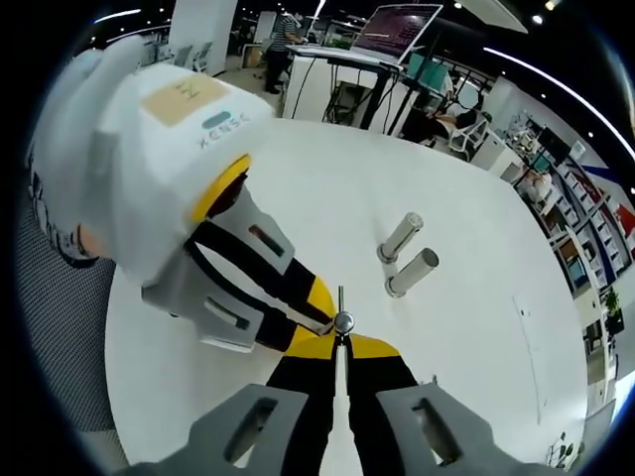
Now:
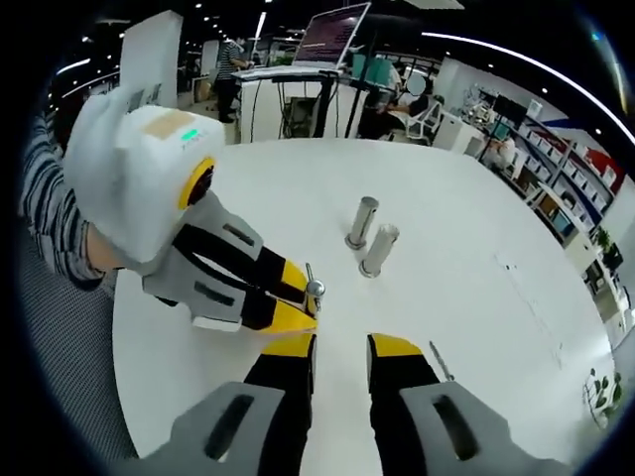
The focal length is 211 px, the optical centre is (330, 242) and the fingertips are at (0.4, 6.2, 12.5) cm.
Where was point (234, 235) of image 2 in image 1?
[261, 241]
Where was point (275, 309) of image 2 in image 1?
[294, 336]
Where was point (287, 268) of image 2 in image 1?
[315, 287]
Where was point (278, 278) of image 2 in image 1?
[304, 297]
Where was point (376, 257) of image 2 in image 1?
[407, 278]
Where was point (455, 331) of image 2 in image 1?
[460, 368]
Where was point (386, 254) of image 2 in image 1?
[419, 278]
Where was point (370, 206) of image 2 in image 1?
[414, 225]
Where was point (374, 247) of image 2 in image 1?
[408, 267]
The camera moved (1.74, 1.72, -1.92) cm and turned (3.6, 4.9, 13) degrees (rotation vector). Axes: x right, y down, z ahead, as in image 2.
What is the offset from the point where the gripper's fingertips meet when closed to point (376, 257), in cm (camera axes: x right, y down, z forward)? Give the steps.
In image 1: (407, 278)
Lens distortion: too large to triangulate
Depth by eye ≈ 20.8 cm
Right of the camera ≈ 4.7 cm
Down from the camera ≈ 1.5 cm
Offset = (right, down, depth) − fingertips = (4.7, 1.5, 20.8) − (0.4, 6.2, 12.5) = (4.3, -4.7, 8.3) cm
Is that point where the fingertips would close? no
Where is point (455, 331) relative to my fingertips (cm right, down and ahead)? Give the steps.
In image 1: (460, 368)
Lens distortion: too large to triangulate
Depth by eye ≈ 19.3 cm
Right of the camera ≈ 14.3 cm
Down from the camera ≈ 10.2 cm
Offset = (right, down, depth) − fingertips = (14.3, 10.2, 19.3) − (0.4, 6.2, 12.5) = (13.9, 4.0, 6.8) cm
Is that point where the fingertips would close? no
